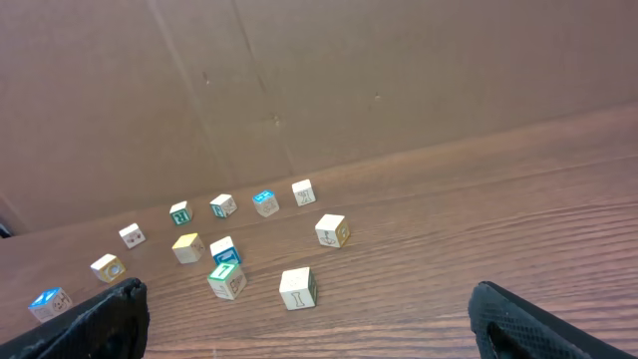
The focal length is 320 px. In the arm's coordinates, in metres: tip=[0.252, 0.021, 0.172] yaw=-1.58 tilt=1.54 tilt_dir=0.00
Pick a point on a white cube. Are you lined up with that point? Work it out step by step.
White cube: pixel (297, 287)
Going straight down, the gripper lands: below the image
Error right in the image ~ -0.067 m
Error up in the image ~ 0.173 m
Image right, in the arm's axes = (cos(yaw), sin(yaw)) = (cos(-1.58), sin(-1.58)) = (-0.009, -1.000)
Image up, in the arm's axes = (-sin(yaw), cos(yaw)) = (1.000, -0.009)
Move = error right * image right + error up * image up = -0.067 * (-0.009, -1.000) + 0.173 * (1.000, -0.009) = (0.174, 0.065) m
Goal = tip + move = (0.252, 0.021) + (0.174, 0.065) = (0.426, 0.086) m
Distance to move = sqrt(0.174**2 + 0.065**2) = 0.186 m
Lined up (within 0.02 m)? 0.186 >= 0.02, so no
